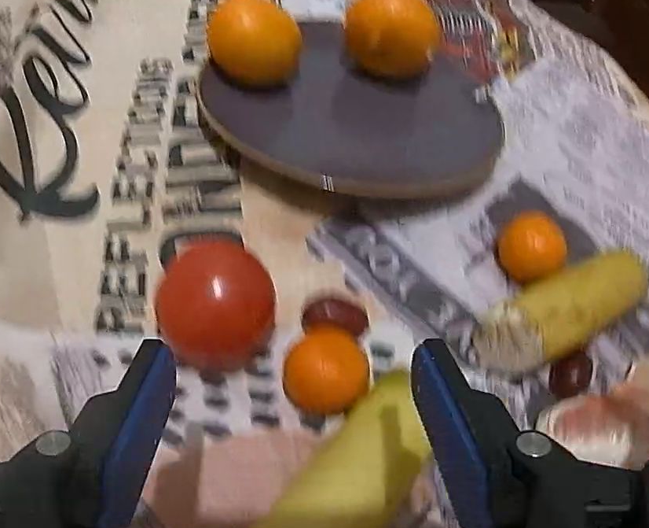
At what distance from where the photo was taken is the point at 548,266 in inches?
8.86

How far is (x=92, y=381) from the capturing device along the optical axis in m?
0.182

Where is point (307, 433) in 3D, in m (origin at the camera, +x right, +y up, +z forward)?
(-0.006, -0.067, 0.182)

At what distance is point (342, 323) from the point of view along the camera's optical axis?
7.92 inches

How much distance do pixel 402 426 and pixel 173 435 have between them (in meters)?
0.086

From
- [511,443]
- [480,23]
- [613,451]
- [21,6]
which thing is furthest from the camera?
[480,23]

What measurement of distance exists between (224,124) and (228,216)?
0.051 m

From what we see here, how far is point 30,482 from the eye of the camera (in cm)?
6.3

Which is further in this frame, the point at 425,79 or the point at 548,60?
the point at 548,60

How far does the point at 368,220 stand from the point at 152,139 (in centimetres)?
13.2

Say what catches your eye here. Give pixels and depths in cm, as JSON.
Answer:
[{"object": "dark round plate", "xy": [358, 128], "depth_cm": 28.5}, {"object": "small orange", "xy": [324, 368], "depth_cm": 17.9}, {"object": "red tomato", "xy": [214, 303], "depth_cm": 17.4}, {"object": "yellow corn cob", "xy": [327, 522], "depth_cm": 13.7}, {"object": "dark red fruit", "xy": [335, 315], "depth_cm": 20.1}]

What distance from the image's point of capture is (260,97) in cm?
28.7

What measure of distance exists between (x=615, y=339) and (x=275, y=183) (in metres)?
0.206

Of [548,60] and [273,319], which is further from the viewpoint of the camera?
[548,60]

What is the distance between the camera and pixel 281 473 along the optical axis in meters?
0.170

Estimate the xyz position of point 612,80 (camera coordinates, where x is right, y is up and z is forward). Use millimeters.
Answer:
(278, 167, 378)

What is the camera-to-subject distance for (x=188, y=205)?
0.239 m

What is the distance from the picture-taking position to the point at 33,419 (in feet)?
0.525
